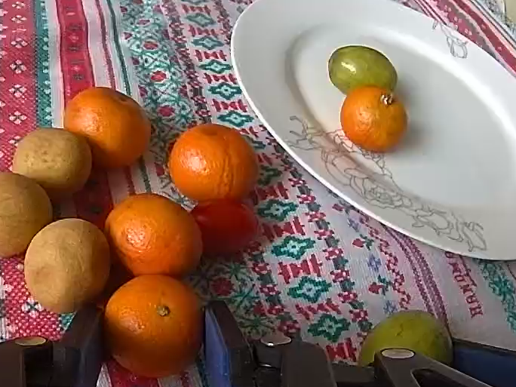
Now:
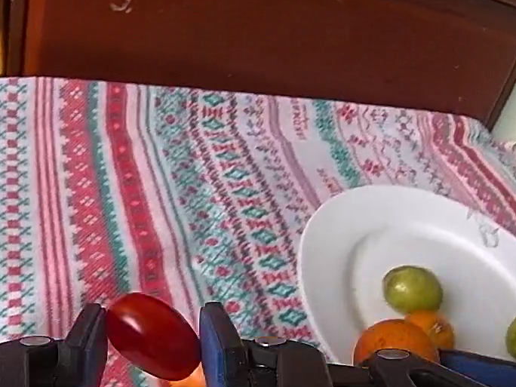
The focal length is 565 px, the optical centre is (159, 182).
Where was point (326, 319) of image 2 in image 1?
[262, 93]
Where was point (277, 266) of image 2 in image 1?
[213, 46]
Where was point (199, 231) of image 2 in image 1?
[130, 14]
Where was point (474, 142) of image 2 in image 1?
out of view
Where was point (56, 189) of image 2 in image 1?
out of view
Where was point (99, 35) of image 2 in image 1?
out of view
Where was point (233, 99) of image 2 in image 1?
out of view
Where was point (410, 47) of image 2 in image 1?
out of view
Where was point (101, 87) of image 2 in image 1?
out of view
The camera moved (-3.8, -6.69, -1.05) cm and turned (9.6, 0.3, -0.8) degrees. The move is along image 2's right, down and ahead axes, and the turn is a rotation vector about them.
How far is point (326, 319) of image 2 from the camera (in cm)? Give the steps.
In image 1: (262, 93)
Lens distortion: too large to triangulate
Depth ~ 26.2 cm
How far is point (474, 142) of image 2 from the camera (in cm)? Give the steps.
In image 1: out of view, so can't triangulate
Depth ~ 46.7 cm
